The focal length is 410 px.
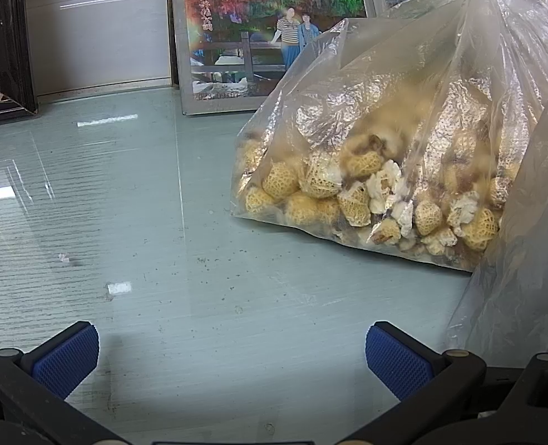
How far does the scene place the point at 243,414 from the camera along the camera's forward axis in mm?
128

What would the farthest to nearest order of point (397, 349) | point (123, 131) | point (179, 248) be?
point (123, 131) > point (179, 248) > point (397, 349)

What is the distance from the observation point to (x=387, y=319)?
0.165 m

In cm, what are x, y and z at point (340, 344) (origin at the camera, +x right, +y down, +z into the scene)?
(2.6, 4.7, 15.4)

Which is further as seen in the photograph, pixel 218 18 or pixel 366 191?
pixel 218 18

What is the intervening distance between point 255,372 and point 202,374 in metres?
0.019

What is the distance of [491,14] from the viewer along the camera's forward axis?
0.167 metres

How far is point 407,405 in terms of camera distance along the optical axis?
67mm

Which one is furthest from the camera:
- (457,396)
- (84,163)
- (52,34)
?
(52,34)

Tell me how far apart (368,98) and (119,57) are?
0.296 metres

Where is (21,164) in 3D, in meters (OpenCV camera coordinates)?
(-0.177, -0.043, 0.252)

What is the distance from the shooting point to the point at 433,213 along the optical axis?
0.163 meters

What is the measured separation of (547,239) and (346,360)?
0.279ft

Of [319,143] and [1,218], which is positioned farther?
[1,218]

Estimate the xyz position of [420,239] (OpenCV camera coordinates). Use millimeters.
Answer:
(64, 7, 171)

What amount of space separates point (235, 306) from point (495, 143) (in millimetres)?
130

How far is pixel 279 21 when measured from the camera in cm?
32.3

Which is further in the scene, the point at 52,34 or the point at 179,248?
the point at 52,34

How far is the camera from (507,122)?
0.505 feet

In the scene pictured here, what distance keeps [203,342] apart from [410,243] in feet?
0.313

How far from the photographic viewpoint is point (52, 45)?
34.1cm

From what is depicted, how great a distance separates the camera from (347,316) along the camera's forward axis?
0.542ft

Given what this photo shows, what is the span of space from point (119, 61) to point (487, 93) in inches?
13.50
